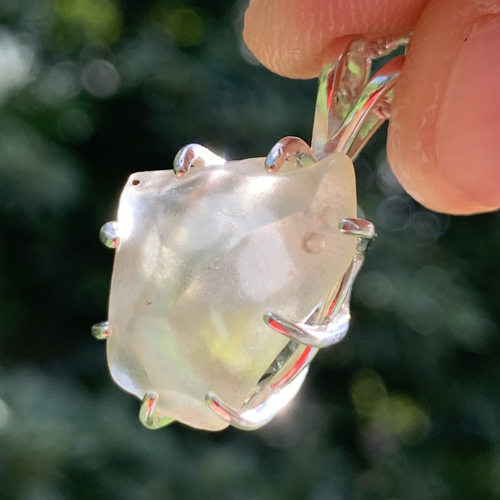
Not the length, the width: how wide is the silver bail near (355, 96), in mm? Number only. 6
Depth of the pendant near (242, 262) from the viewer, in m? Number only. 0.054
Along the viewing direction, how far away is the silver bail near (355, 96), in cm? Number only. 6.1
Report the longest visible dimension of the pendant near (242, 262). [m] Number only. 0.031
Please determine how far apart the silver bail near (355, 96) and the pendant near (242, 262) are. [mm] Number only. 16
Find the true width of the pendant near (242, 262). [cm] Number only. 1.8
